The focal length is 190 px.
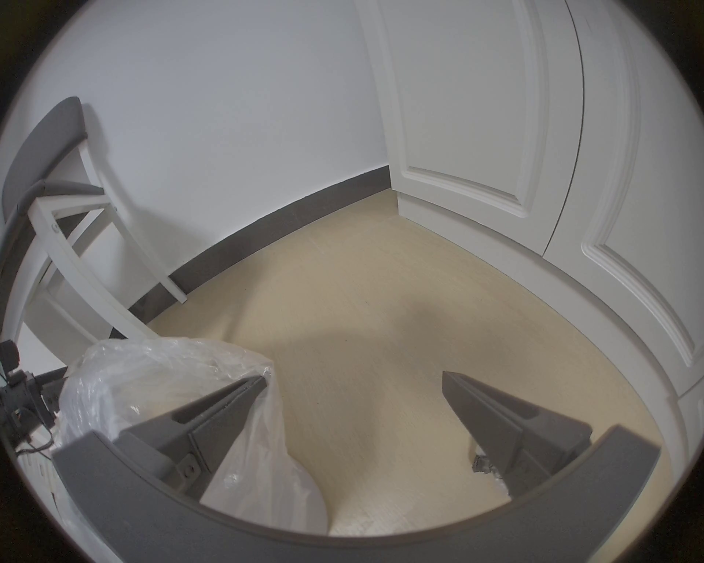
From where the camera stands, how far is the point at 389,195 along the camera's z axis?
67.5cm

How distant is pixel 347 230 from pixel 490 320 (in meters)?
0.437

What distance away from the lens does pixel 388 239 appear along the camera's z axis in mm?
486

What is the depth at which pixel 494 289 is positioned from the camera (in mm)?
314

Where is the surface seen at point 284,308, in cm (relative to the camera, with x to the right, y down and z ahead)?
(-14.7, 5.7, 39.5)

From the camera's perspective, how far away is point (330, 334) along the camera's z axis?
329mm

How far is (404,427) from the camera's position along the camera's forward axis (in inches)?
8.08

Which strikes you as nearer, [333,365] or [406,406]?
[406,406]

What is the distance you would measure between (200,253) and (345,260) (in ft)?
1.528

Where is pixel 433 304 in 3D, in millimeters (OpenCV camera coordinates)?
(147, 40, 326)

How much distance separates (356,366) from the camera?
0.280 meters

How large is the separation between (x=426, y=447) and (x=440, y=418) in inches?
1.64

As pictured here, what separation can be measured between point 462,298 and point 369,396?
234mm

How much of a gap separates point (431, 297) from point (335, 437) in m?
0.277

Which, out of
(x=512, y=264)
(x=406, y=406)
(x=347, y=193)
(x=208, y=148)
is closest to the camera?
(x=406, y=406)

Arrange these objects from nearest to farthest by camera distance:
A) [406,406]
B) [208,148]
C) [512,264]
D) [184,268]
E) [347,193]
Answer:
[406,406] < [512,264] < [208,148] < [184,268] < [347,193]

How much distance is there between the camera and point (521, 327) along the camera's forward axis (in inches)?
9.83

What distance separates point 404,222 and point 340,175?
284 mm

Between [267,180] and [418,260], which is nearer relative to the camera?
[418,260]

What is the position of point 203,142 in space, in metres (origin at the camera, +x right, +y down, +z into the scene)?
(-0.392, -0.367, 0.343)

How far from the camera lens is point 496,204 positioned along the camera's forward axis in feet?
0.863

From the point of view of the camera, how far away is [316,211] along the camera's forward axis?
0.631 m
